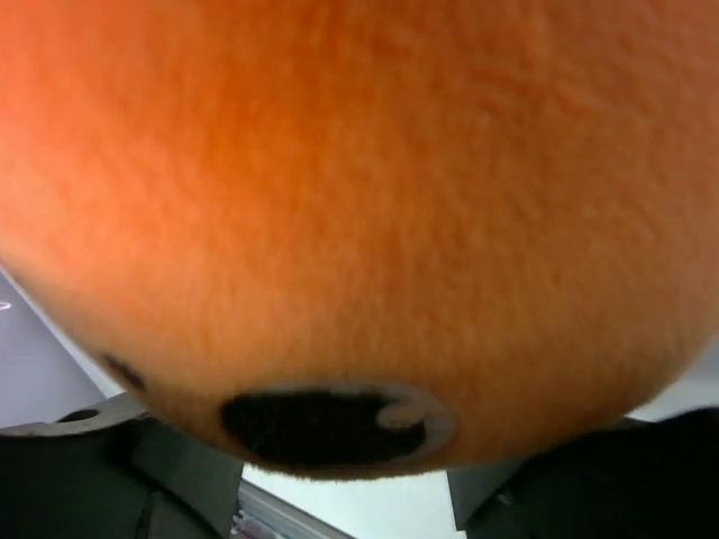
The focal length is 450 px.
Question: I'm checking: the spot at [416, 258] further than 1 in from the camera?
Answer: Yes.

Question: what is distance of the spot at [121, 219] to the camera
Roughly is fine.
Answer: 0.05 m.

